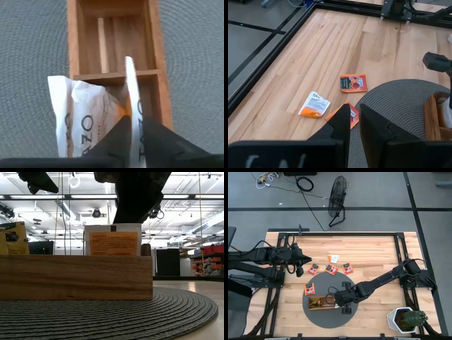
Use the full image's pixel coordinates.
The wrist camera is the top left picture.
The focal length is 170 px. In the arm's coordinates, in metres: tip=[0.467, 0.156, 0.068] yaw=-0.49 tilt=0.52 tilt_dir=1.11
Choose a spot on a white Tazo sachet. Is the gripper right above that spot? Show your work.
White Tazo sachet: pixel (134, 111)
Going straight down, the gripper lands at: (132, 121)
Error right in the picture ≈ -0.002 m
Error up in the picture ≈ 0.007 m
Picture right, in the arm's axes = (cos(yaw), sin(yaw)) = (cos(-0.49), sin(-0.49)) = (0.882, -0.471)
Picture up, in the arm's axes = (-sin(yaw), cos(yaw)) = (0.471, 0.882)
Move = error right · picture right + error up · picture up = -0.002 · (0.882, -0.471) + 0.007 · (0.471, 0.882) = (0.002, 0.007) m
Target = tip + move = (0.467, 0.156) + (0.002, 0.007) = (0.469, 0.163) m
Distance to move = √(0.002² + 0.007²) = 0.007 m
Lined up (within 0.02 m)? 0.007 < 0.02, so yes
